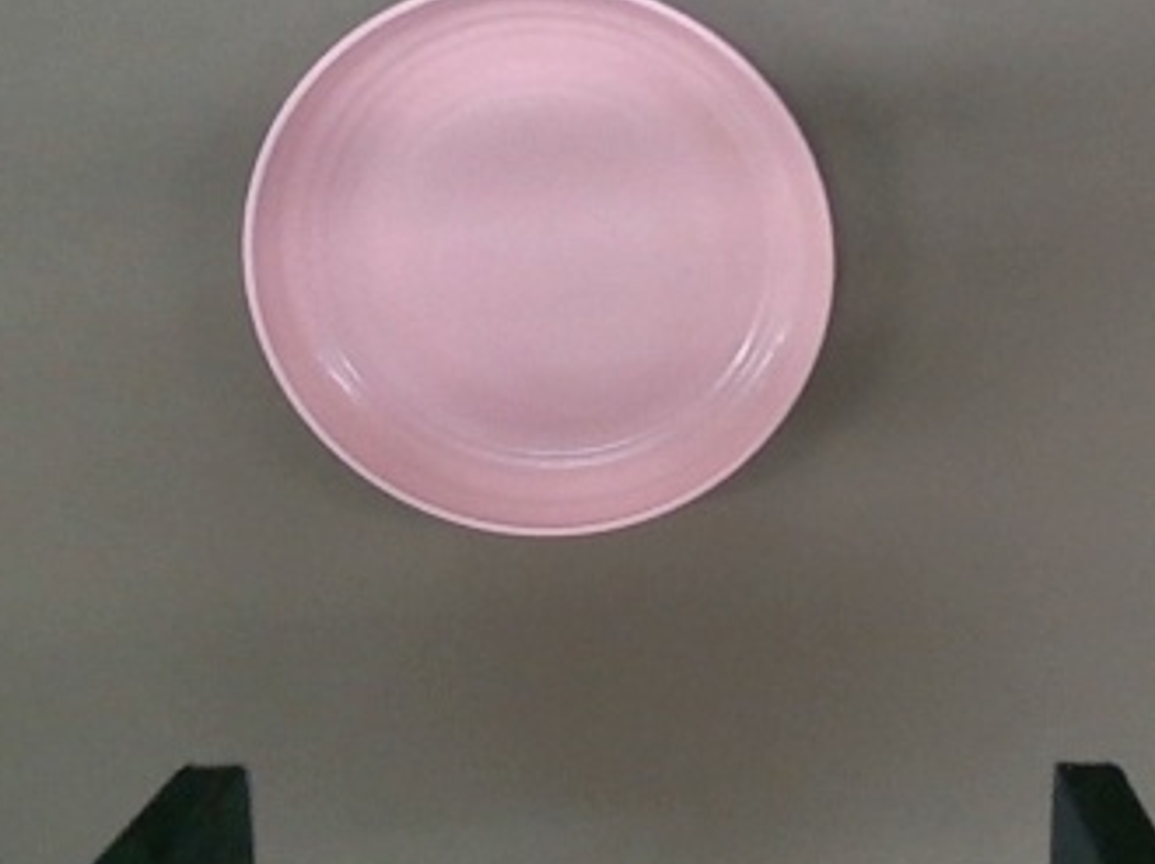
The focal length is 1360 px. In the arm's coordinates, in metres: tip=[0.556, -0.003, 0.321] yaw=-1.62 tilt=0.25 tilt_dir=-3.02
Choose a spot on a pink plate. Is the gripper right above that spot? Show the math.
Pink plate: at (540, 253)
Where the gripper would land: (671, 156)
Gap right in the image ≈ -0.047 m
Gap up in the image ≈ -0.034 m
Image right, in the arm's axes = (cos(yaw), sin(yaw)) = (cos(-1.62), sin(-1.62)) = (-0.049, -0.999)
Image up, in the arm's axes = (-sin(yaw), cos(yaw)) = (0.999, -0.049)
Move = gap right × image right + gap up × image up = -0.047 × (-0.049, -0.999) + (-0.034) × (0.999, -0.049) = (-0.032, 0.049) m
New position = tip + move = (0.556, -0.003) + (-0.032, 0.049) = (0.524, 0.046) m
Length of the move = √((-0.032)² + 0.049²) = 0.059 m
Lined up (within 0.02 m)? 0.059 ≥ 0.02, so no
